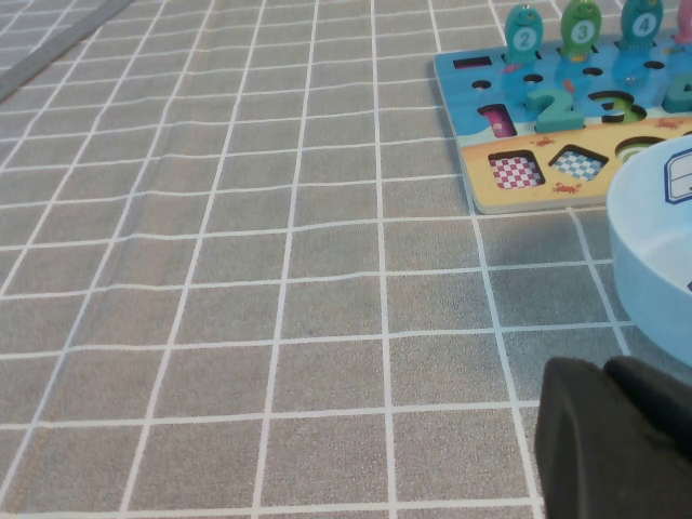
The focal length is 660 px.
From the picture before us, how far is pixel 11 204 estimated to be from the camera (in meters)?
0.43

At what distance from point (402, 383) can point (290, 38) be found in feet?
1.31

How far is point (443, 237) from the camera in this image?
352mm

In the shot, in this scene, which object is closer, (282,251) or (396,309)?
(396,309)

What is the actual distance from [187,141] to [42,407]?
0.747 feet

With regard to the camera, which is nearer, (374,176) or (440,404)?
(440,404)

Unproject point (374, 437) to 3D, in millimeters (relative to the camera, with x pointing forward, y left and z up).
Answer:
(263, -10, -69)

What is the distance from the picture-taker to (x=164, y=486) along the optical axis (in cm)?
25.8

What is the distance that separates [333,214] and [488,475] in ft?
0.60

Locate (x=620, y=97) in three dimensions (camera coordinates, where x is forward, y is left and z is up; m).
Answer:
(0.425, -0.174, 0.108)

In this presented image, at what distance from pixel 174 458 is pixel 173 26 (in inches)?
19.47

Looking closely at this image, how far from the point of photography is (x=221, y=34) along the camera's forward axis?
61.2cm

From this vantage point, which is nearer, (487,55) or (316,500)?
(316,500)

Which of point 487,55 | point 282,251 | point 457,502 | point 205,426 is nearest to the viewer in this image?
point 457,502

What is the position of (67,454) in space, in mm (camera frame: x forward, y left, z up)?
(275, 116, -78)

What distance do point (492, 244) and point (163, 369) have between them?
17.4cm

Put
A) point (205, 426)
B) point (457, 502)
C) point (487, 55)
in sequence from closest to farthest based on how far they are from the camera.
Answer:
point (457, 502) → point (205, 426) → point (487, 55)

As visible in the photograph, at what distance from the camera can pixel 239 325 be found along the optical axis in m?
0.32

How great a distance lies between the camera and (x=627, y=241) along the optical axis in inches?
10.29

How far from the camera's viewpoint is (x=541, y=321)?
297mm

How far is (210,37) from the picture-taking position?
1.998 ft

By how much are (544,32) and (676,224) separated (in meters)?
0.24

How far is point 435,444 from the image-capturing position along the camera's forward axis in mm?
257
